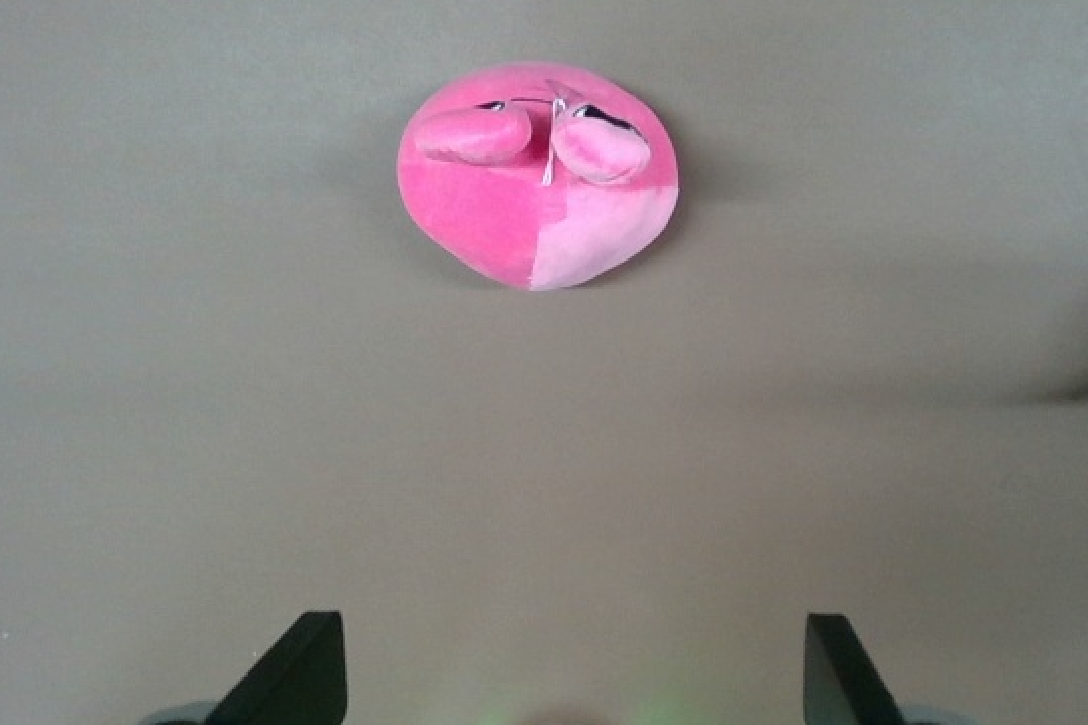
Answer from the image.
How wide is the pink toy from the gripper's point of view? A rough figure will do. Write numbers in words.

One hundred sixty-nine millimetres.

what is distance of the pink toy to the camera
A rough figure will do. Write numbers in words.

Four hundred sixty-three millimetres.

